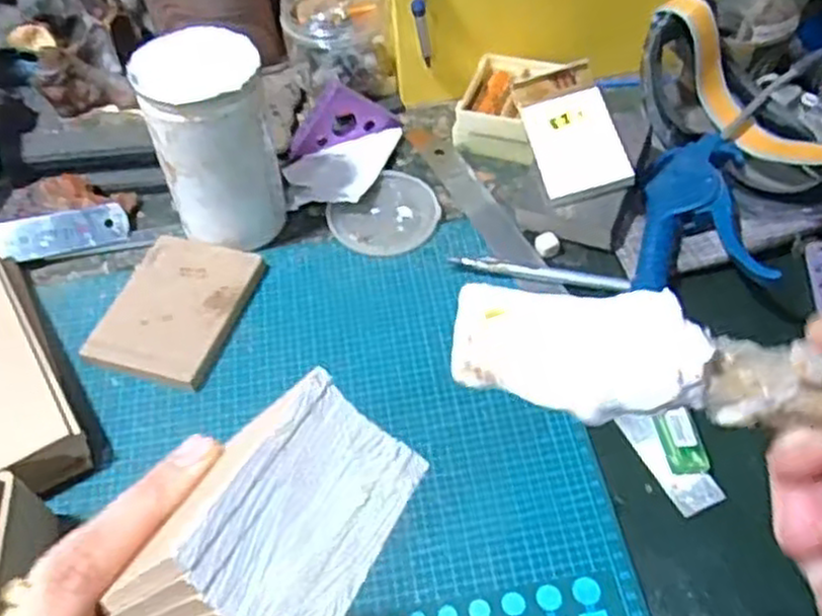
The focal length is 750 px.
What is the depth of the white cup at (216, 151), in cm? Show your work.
Endpoints: (177, 30), (257, 249)
Physical size ≈ 15.2 cm
Size in pixels = sqrt((257 - 177)^2 + (249 - 30)^2) = 233 px
Depth = focal length * physical size / size in pixels = 750 * 15.2 / 233 = 48.9 cm
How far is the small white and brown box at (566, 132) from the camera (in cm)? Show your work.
Endpoints: (554, 69), (598, 195)
Physical size ≈ 9.2 cm
Size in pixels = sqrt((598 - 554)^2 + (195 - 69)^2) = 133 px
Depth = focal length * physical size / size in pixels = 750 * 9.2 / 133 = 51.9 cm
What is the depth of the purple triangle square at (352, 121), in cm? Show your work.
Endpoints: (288, 160), (402, 124)
Physical size ≈ 9.4 cm
Size in pixels = sqrt((402 - 288)^2 + (160 - 124)^2) = 120 px
Depth = focal length * physical size / size in pixels = 750 * 9.4 / 120 = 58.8 cm
